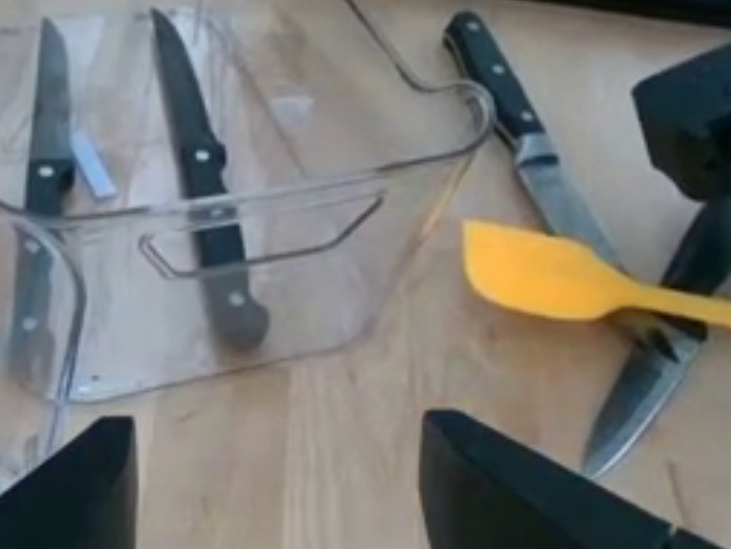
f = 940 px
From this vantage point, how far off is the black-handled knife @ column 663, row 339, in centimetres? Use a full sentence. Measured from the camera, the black-handled knife @ column 663, row 339 is 39.8 centimeters away.
What's the distance to the point at column 414, row 544 from the camera position, in centimetres? Use a full sentence. The point at column 414, row 544 sits 31.9 centimeters from the camera.
In three-dimensional space, how far apart are the point at column 206, row 475 and the black-handled knife @ column 663, row 339, in centimetres? Use a full sentence. The segment joining the point at column 206, row 475 and the black-handled knife @ column 663, row 339 has a length of 19.3 centimeters.
